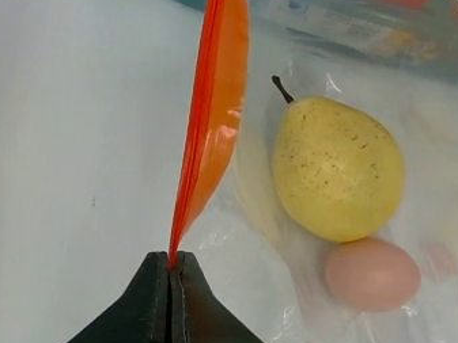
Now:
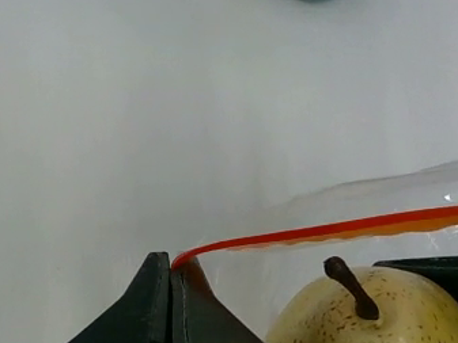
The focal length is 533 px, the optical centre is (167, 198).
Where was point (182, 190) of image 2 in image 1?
[302, 303]
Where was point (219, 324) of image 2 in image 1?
on the gripper
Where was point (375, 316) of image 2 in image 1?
moved
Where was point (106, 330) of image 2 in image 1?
on the gripper
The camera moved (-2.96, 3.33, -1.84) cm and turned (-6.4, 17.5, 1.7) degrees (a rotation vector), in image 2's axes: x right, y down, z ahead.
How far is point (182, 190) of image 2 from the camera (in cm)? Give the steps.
Same point in image 1: (302, 303)
Lens distortion: small
With the camera's turn undone = (302, 303) rotated by (6.4, -17.5, -1.7) degrees = (138, 238)
Disparity in y = 238 − 190 = 48 px
Pixels from centre = 238 − 198 = 40 px
Depth = (focal length × move down − pixels from centre × move ahead) ÷ disparity = (533 × 3.33 − 40 × (-1.84)) ÷ 48 = (1774.89 − (-73.6)) ÷ 48 = 1848.49 ÷ 48 = 38.5 cm
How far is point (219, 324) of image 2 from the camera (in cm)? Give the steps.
Same point in image 1: it moves with the camera, so can't triangulate
Estimated depth ≈ 9.5 cm
